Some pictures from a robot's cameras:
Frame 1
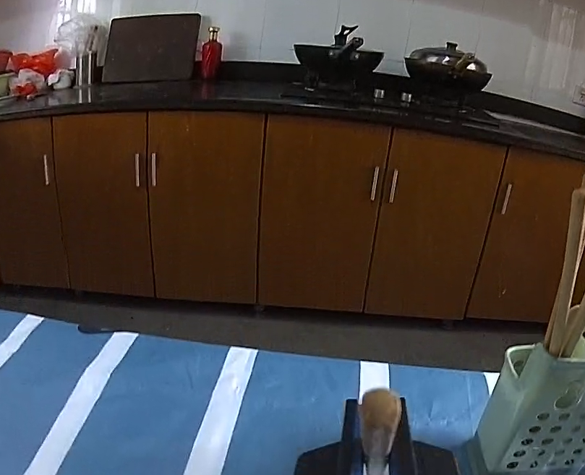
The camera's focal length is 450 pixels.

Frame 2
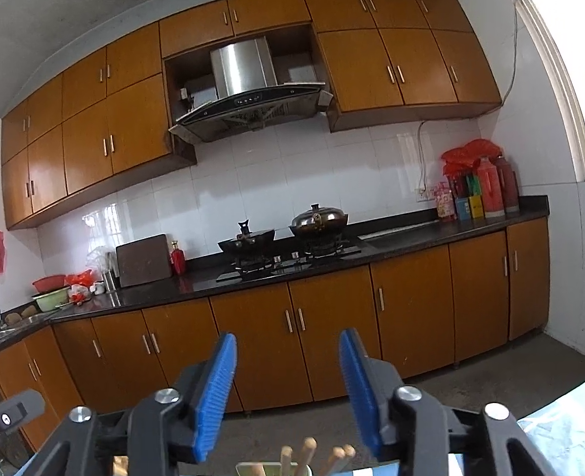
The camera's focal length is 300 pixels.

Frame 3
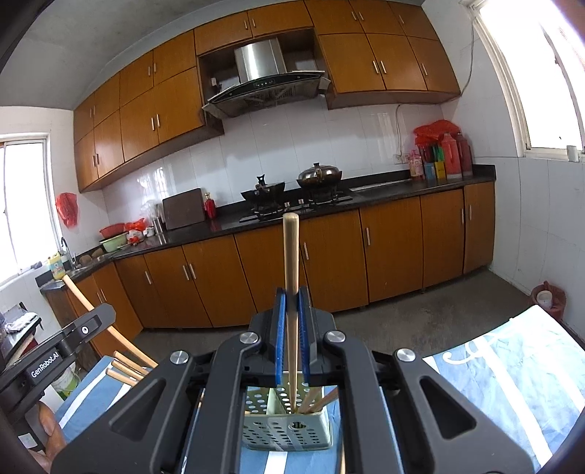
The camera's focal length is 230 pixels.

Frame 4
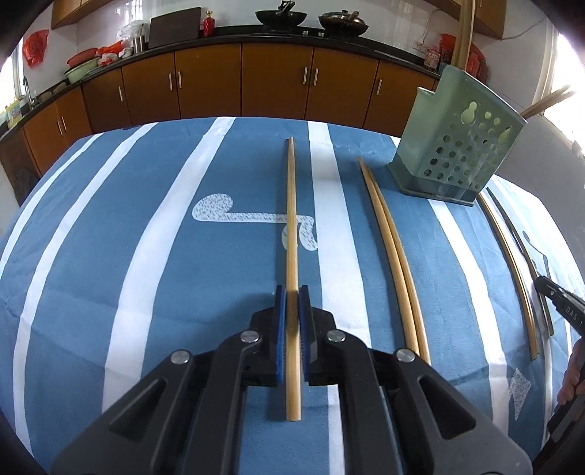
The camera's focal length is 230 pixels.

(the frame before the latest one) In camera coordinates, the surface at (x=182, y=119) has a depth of 1.4 m.
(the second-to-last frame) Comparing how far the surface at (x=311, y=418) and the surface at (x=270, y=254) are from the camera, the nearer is the surface at (x=311, y=418).
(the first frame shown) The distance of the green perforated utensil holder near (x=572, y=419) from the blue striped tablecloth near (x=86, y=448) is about 0.4 m.
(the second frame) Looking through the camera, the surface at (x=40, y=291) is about 1.7 m away.
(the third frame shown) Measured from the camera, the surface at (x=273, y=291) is 1.5 m away.
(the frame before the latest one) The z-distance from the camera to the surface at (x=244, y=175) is 1.8 m.
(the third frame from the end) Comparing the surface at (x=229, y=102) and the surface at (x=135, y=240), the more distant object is the surface at (x=135, y=240).
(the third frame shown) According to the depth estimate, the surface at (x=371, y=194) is 1.4 m from the camera.
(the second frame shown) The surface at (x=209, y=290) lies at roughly 1.4 m from the camera.
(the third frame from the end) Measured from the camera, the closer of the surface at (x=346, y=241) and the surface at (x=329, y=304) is the surface at (x=329, y=304).
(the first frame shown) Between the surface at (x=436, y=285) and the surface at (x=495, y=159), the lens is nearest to the surface at (x=495, y=159).
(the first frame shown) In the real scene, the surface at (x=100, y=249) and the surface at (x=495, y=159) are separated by 1.4 m, point to point.
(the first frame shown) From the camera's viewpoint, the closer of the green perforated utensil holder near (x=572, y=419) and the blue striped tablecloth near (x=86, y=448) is the green perforated utensil holder.
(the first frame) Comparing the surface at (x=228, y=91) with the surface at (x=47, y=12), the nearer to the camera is the surface at (x=228, y=91).
